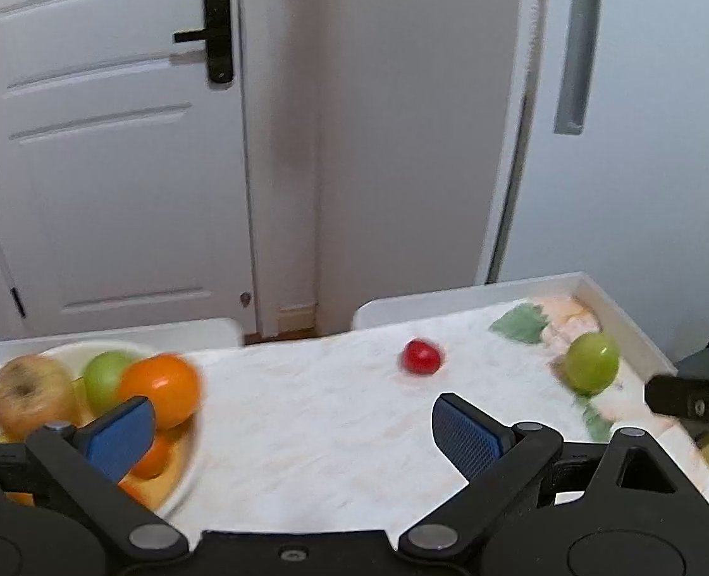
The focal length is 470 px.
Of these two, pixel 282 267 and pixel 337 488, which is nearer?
pixel 337 488

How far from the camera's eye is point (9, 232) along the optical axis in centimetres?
104.8

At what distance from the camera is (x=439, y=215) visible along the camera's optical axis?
62.6 cm

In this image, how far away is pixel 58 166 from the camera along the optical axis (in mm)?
1007

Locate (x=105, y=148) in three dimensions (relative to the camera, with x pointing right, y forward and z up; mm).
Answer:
(-616, 1028, 358)

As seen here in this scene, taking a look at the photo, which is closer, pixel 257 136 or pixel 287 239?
pixel 257 136

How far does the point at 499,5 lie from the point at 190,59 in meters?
0.828

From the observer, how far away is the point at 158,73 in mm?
973

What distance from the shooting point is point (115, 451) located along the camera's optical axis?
11.1cm

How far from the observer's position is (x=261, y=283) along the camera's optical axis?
1.412 meters

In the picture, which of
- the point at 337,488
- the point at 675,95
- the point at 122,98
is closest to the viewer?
the point at 337,488

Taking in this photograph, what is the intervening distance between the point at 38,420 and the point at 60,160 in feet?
3.295

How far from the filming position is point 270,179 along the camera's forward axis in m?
1.225

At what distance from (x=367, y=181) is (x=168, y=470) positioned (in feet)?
2.297

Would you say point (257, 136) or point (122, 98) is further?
point (257, 136)

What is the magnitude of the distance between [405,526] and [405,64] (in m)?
0.601

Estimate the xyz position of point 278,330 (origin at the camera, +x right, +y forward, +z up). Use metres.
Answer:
(-0.249, 1.539, -0.142)

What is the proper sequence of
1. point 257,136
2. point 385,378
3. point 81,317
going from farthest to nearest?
point 81,317, point 257,136, point 385,378

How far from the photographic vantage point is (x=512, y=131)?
1.474 ft

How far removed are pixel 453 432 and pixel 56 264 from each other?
1.355 metres

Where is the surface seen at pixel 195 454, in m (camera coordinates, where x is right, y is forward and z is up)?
(-0.102, 0.282, -0.109)

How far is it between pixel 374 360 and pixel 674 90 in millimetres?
539

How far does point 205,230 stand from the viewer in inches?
49.31
